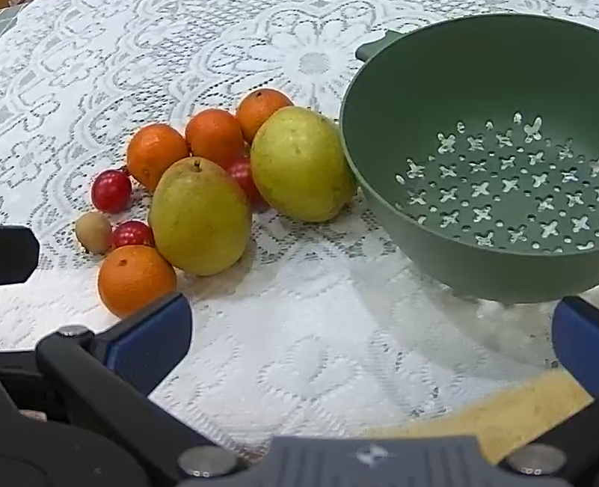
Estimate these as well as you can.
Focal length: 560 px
The range from the camera to the point at (x=271, y=426) is 28 centimetres.
The range from the camera to the point at (x=158, y=215) is 32 centimetres.
The range from the camera to the empty green colander at (x=521, y=60) is 34 centimetres.
The range from the camera to the point at (x=585, y=268) is 23 centimetres.
The range from the camera to the point at (x=357, y=348) is 30 centimetres.
The range from the camera to the point at (x=335, y=224) is 36 centimetres.
In camera coordinates, the point at (x=553, y=238) has a depth of 31 centimetres.
